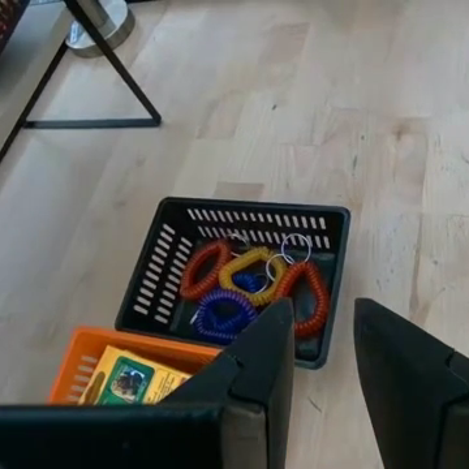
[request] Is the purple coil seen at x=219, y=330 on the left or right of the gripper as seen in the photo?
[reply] left
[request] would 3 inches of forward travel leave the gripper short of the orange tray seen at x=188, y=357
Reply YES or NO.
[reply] YES
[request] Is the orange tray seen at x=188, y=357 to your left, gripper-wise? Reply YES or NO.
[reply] YES
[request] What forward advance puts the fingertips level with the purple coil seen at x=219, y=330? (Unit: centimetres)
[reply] about 18.1 centimetres
